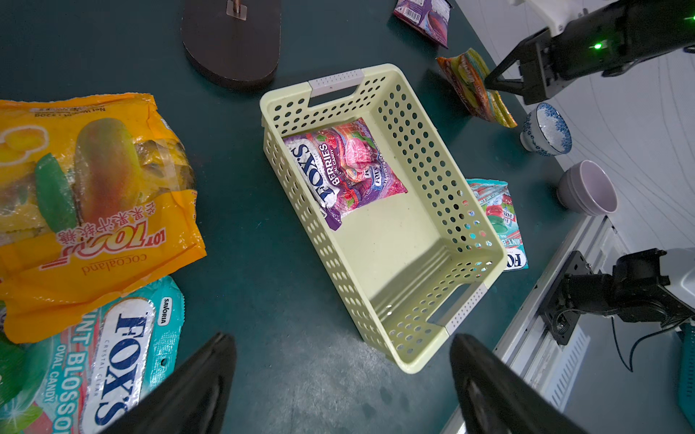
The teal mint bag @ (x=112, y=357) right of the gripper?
no
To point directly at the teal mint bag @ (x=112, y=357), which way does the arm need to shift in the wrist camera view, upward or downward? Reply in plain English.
The answer is down.
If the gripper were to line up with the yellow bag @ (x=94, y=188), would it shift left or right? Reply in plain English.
Should be left.
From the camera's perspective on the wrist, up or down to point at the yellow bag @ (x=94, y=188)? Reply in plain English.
Up, in the image.
